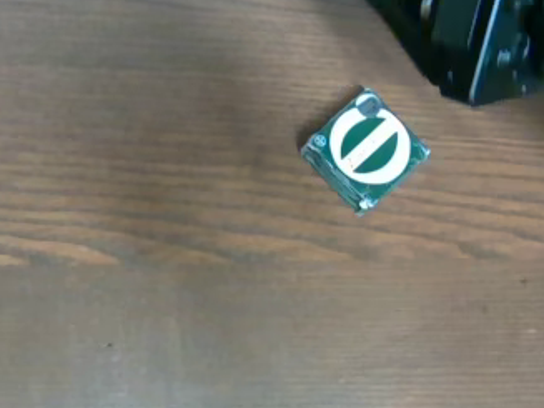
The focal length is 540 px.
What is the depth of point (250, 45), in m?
0.404
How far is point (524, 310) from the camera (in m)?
0.389
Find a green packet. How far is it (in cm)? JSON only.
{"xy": [366, 152], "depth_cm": 36.9}
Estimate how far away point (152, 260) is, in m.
0.372
